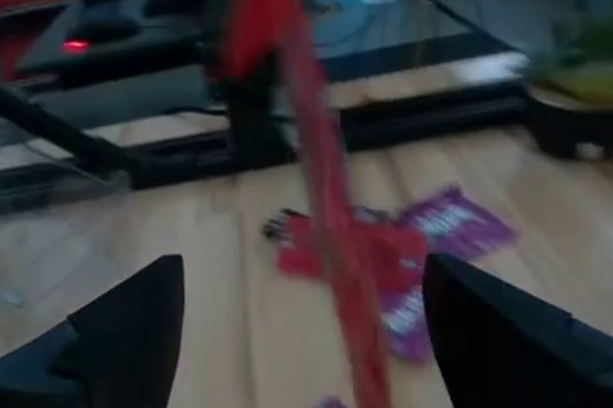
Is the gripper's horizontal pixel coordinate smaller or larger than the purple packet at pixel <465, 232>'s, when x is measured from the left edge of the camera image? smaller
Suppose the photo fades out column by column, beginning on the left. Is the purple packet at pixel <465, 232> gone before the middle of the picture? no
